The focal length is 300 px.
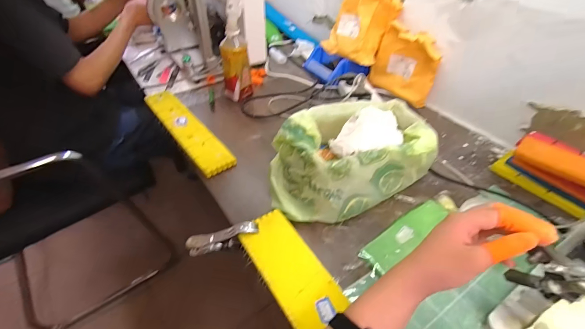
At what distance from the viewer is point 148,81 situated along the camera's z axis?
86.5 centimetres

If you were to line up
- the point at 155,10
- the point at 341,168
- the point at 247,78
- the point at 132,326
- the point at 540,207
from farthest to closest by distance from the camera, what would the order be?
1. the point at 132,326
2. the point at 155,10
3. the point at 247,78
4. the point at 540,207
5. the point at 341,168

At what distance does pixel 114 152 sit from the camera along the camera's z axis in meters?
0.87

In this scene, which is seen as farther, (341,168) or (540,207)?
(540,207)

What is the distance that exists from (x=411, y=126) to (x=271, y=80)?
0.46 meters

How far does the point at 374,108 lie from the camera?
0.55m

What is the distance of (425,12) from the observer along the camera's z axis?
710 millimetres

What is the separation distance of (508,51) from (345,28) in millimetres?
375

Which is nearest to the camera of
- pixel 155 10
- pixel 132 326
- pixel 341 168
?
pixel 341 168

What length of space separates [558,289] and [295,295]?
0.976 ft

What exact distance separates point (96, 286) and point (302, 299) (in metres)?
1.41

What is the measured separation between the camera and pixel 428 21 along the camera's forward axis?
709 millimetres

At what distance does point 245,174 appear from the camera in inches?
23.40

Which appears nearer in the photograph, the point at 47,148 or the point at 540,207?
the point at 540,207

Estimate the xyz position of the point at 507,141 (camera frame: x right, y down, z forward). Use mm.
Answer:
(472, -51, 656)

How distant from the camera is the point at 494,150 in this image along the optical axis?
2.161 feet

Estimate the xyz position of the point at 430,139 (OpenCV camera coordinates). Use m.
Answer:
(0.241, -0.043, 0.523)

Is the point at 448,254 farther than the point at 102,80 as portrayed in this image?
No

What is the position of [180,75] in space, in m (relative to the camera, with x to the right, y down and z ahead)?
(-0.333, -0.264, 0.884)

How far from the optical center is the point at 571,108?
54.3 centimetres

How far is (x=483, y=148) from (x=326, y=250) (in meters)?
0.45

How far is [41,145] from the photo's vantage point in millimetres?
866

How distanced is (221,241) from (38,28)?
755 millimetres
